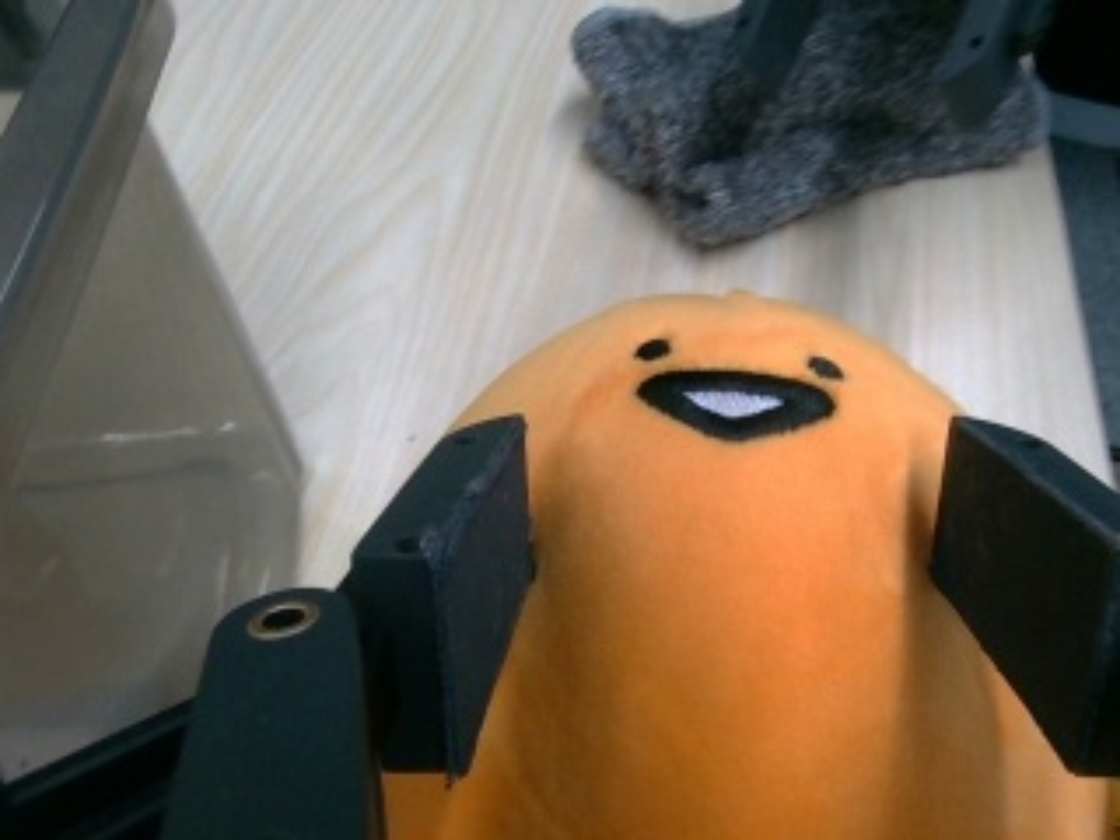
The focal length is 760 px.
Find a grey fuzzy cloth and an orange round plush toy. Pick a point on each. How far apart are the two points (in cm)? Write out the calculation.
Grey fuzzy cloth: at (736, 159), depth ≈ 26.1 cm
Orange round plush toy: at (754, 691), depth ≈ 8.1 cm
Difference across the image ≈ 12.0 cm
Depth difference = 26.1 - 8.1 = 18.0 cm
Straight-line distance = √(difference across the image² + depth difference²) = √(12.0² + 18.0²) = 21.6 cm
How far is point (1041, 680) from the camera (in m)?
0.077
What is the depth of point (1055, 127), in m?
1.374
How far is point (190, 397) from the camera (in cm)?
14.5
